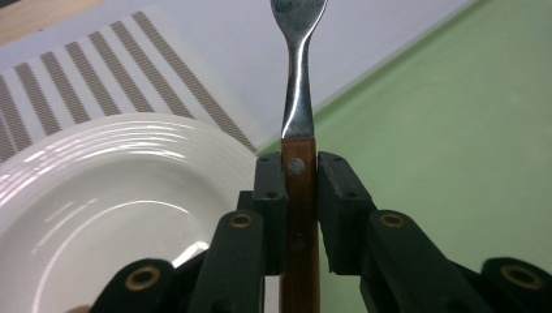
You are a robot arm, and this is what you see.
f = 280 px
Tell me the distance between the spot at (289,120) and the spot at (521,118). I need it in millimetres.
The distance is about 242 mm.
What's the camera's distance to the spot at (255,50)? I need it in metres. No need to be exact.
0.27 m or so.
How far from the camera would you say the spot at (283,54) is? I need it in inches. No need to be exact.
That's 11 in.
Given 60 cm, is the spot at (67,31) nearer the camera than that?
Yes
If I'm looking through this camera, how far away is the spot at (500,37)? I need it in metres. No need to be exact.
About 0.28 m from the camera.
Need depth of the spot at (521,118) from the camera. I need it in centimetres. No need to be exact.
Maybe 23 cm.
